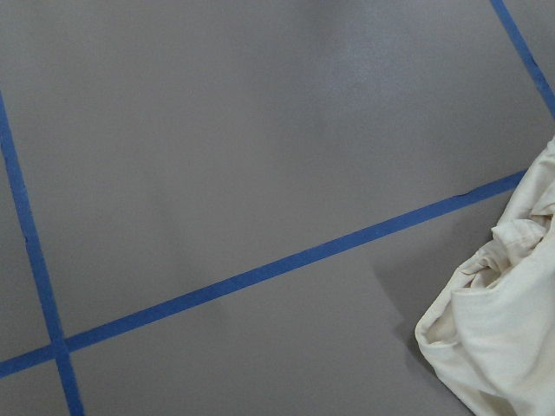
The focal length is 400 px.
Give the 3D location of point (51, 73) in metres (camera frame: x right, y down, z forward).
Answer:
(-0.174, -0.106, 0.310)

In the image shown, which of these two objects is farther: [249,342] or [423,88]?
[423,88]

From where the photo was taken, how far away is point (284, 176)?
29.7cm

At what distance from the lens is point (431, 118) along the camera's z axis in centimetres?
30.6

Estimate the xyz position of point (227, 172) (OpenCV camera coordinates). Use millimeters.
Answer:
(-37, -28, 297)

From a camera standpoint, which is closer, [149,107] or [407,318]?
[407,318]

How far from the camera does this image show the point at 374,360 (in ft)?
0.900

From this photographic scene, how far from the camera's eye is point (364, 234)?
29.0 cm

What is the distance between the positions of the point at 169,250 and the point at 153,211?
0.031 meters

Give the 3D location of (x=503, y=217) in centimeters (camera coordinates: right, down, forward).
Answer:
(16.2, 0.5, 28.9)

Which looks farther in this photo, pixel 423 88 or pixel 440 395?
pixel 423 88

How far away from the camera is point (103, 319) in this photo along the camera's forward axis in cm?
27.8

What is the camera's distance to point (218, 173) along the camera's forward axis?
0.297 meters

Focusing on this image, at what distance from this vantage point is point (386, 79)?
1.022 feet

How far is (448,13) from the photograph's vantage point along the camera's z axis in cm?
32.3

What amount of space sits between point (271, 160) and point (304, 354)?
139mm

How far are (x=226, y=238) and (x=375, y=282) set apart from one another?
0.359ft

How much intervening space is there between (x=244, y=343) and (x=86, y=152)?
18.1cm

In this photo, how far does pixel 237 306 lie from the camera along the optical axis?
0.919 ft

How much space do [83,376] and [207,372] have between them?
0.083 m

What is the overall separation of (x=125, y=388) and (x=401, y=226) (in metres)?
0.221
